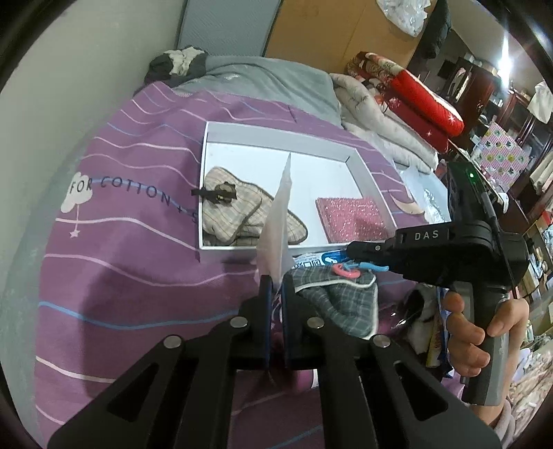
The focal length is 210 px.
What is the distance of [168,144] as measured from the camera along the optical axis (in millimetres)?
235

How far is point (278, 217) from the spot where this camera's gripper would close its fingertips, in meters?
0.041

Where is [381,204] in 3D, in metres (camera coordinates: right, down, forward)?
(0.166, -0.036, 0.302)

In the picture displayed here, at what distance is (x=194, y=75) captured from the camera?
0.560 metres

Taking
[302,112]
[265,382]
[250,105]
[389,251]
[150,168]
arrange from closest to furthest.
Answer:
[265,382], [389,251], [150,168], [250,105], [302,112]

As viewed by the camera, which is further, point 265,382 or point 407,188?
point 407,188

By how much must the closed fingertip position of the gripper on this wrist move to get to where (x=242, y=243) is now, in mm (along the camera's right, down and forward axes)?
(-29, -20, 64)

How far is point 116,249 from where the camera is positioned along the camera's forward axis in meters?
0.136

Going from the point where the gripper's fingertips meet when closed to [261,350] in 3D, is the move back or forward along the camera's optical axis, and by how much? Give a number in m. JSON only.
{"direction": "back", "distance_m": 0.060}

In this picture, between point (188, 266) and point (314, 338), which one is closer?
point (314, 338)

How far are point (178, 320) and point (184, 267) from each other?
5.5 centimetres

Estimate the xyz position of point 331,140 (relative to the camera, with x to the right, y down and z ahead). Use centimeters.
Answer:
(11.4, -17.4, 38.9)

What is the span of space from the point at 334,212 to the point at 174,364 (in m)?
0.263

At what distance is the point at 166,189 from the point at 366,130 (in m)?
0.774

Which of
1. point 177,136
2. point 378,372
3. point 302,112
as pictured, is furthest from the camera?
point 302,112

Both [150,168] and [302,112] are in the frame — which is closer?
[150,168]

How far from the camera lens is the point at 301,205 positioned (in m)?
0.284

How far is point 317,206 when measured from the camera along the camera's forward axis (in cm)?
29.1

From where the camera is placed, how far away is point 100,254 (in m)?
0.124

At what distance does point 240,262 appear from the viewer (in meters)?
0.199

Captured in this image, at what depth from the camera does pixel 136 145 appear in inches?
8.45

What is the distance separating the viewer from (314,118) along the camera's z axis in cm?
45.6

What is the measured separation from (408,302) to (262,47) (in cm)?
112.4

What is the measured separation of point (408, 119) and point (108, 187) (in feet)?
2.983

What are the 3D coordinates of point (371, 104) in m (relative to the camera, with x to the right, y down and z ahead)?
(0.343, -0.435, 0.604)

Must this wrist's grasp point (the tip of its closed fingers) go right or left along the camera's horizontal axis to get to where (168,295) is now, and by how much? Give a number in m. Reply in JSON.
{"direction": "left", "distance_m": 0.085}

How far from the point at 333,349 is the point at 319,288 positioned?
3.36 inches
